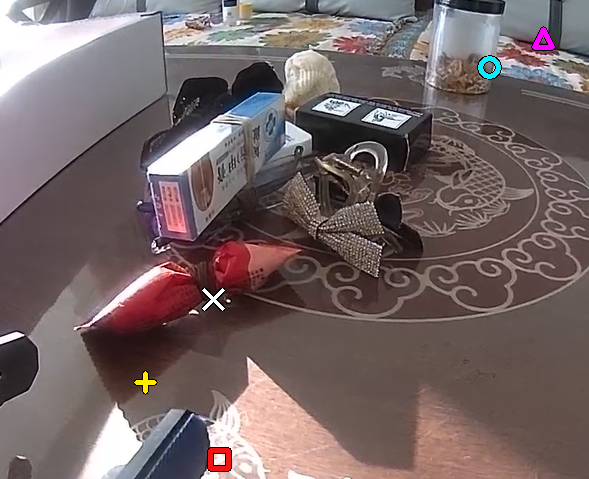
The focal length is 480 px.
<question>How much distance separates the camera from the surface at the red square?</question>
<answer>18.6cm from the camera.</answer>
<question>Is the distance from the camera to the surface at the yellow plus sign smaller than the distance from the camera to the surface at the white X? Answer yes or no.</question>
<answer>yes</answer>
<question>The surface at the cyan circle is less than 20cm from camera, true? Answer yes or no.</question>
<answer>no</answer>
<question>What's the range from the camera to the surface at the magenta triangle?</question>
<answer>I'd estimate 111.2cm.</answer>
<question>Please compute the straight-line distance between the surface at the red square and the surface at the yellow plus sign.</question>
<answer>Just about 5.8cm.</answer>
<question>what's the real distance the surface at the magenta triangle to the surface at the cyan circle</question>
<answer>79.9cm or so.</answer>
